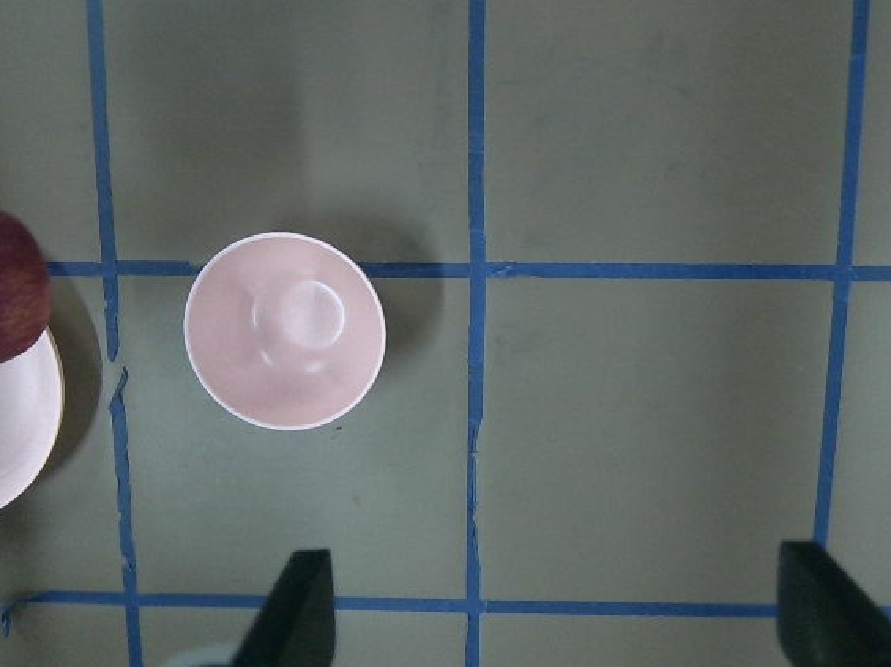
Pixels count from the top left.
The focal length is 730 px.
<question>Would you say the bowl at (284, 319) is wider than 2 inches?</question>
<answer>yes</answer>
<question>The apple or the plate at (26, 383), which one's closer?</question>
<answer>The apple is closer to the camera.</answer>
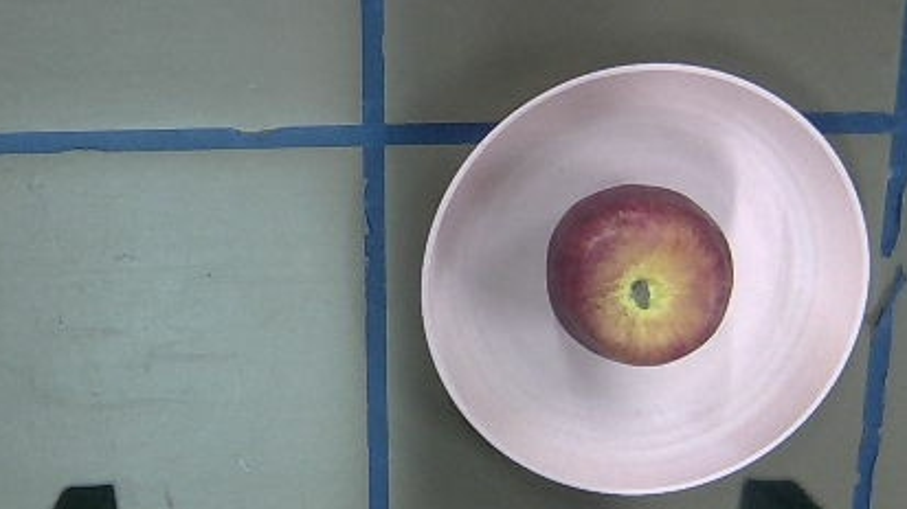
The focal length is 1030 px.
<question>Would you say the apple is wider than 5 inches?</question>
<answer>no</answer>
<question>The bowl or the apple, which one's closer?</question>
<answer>The apple is closer to the camera.</answer>
